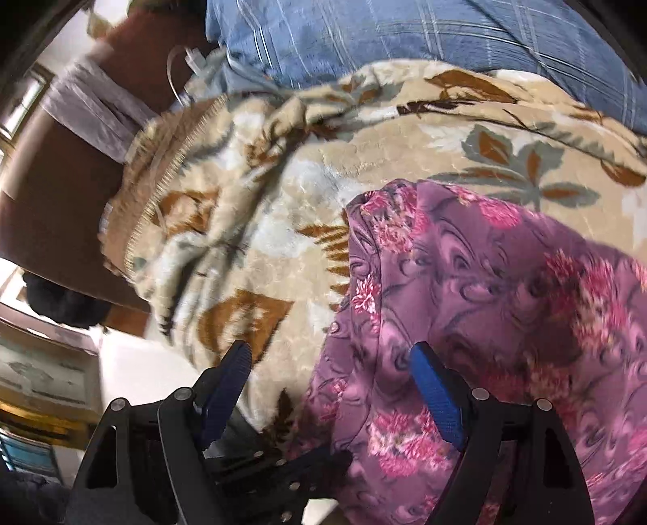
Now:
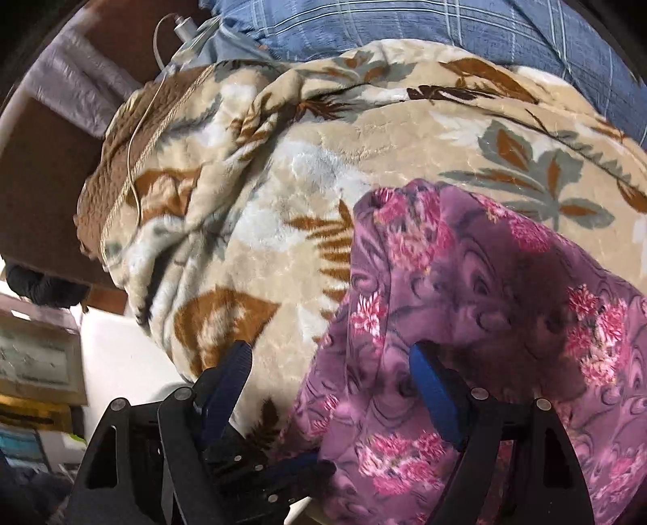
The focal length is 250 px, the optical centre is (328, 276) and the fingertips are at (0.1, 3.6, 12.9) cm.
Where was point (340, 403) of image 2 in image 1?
[349, 385]
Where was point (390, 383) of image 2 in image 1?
[386, 357]
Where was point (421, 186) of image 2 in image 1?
[400, 183]
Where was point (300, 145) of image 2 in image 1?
[305, 164]
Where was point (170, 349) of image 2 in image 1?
[193, 354]
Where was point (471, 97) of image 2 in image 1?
[453, 106]
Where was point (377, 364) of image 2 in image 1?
[376, 340]
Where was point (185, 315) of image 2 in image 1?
[207, 319]
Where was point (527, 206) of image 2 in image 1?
[508, 195]
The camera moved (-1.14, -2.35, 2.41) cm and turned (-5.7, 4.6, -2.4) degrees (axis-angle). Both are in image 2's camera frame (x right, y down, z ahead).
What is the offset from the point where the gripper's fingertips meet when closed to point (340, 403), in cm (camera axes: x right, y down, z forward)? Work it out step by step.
Match in image 1: (349, 385)
Lens distortion: too large to triangulate
Depth: about 14.9 cm
Right of the camera: about 0.8 cm
Down from the camera: about 8.4 cm
Offset = (right, down, depth) - fingertips = (0.8, 8.4, 14.9) - (0.1, 3.6, 12.9) = (0.7, 4.8, 2.0) cm
Would closing now pinch that exact spot? no
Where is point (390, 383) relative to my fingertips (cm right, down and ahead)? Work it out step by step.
Match in image 1: (386, 357)
Lens distortion: too large to triangulate
Depth: about 12.5 cm
Right of the camera: about 3.4 cm
Down from the camera: about 5.9 cm
Offset = (right, down, depth) - fingertips = (3.4, 5.9, 12.5) - (0.1, 3.6, 12.9) = (3.3, 2.3, -0.4) cm
Would closing now pinch that exact spot? no
